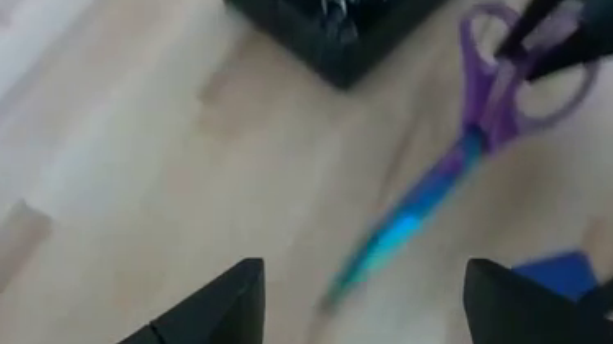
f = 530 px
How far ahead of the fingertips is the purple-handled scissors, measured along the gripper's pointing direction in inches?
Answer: 6.4 in
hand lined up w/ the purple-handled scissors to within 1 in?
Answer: Nope
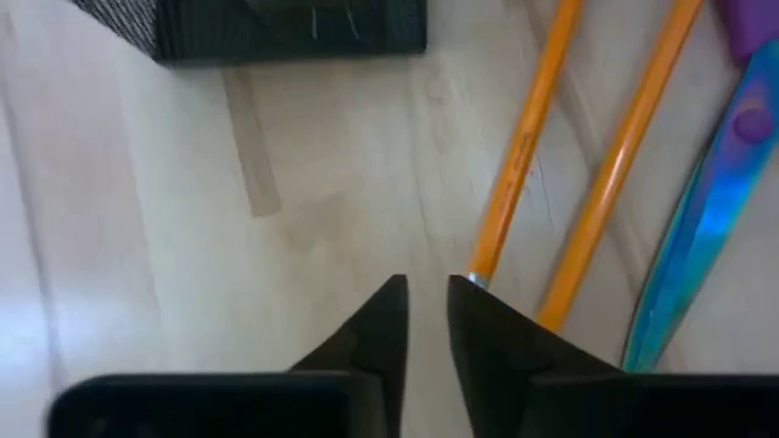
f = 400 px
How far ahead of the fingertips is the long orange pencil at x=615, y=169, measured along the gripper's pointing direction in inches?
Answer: 1.2 in
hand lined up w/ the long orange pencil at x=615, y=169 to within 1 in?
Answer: Nope
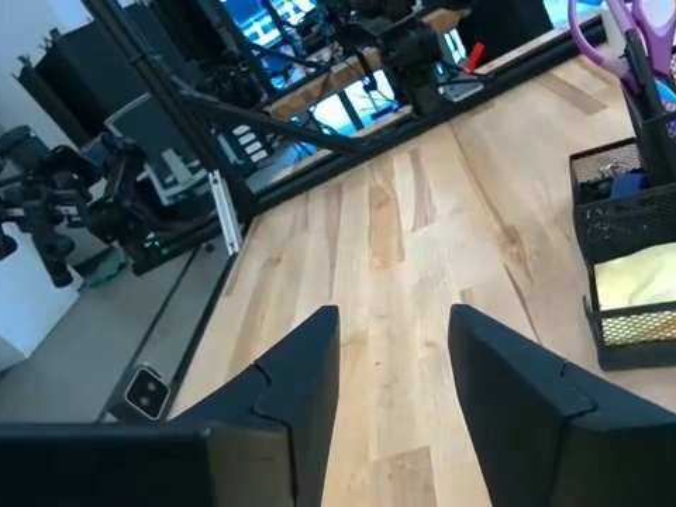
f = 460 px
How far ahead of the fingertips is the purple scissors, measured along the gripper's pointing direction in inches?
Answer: 10.5 in
